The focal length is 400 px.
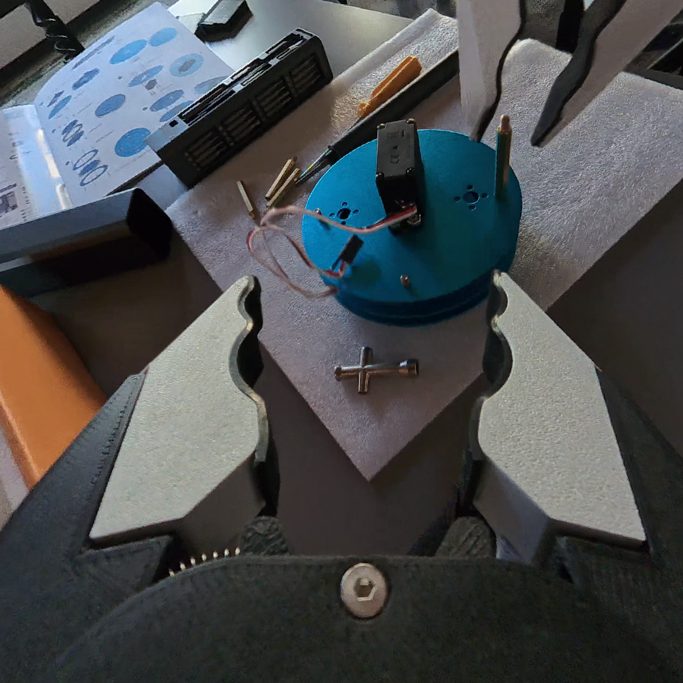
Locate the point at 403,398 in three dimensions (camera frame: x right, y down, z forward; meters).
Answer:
(0.034, 0.029, 0.213)

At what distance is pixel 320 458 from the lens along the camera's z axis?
21.7 centimetres

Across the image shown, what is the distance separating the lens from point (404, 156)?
0.19 meters

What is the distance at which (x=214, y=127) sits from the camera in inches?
13.07

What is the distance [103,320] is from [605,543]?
336mm

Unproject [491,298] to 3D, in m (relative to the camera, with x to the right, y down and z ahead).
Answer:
(0.046, -0.013, 0.117)

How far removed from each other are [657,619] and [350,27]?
0.49 meters

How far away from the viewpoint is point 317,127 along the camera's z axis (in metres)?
0.33

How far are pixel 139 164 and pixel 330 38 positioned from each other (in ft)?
0.75

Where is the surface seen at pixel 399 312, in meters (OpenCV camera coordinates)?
(0.031, -0.016, 0.202)

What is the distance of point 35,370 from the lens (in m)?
0.24

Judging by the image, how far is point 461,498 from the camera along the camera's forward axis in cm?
18.2

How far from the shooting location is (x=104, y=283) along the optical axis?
33.2cm

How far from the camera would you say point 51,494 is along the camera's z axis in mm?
72

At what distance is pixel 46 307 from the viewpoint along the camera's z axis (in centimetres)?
34.1
